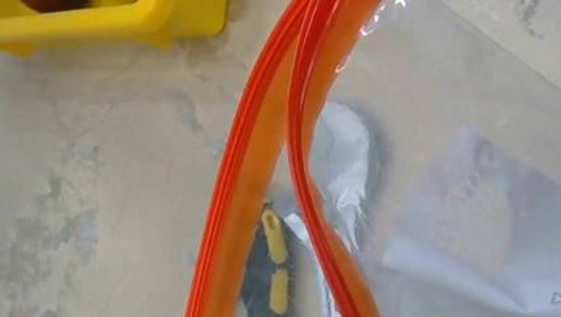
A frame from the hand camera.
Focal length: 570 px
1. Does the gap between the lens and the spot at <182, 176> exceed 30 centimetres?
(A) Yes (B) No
A
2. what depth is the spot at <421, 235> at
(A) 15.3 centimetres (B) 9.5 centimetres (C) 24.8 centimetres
C
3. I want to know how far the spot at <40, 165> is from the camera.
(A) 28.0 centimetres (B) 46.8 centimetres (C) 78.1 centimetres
B
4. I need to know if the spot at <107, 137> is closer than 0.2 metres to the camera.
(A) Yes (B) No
B
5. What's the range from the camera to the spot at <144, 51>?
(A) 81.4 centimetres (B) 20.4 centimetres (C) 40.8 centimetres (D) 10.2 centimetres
C
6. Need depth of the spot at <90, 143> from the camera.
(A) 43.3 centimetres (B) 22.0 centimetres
A
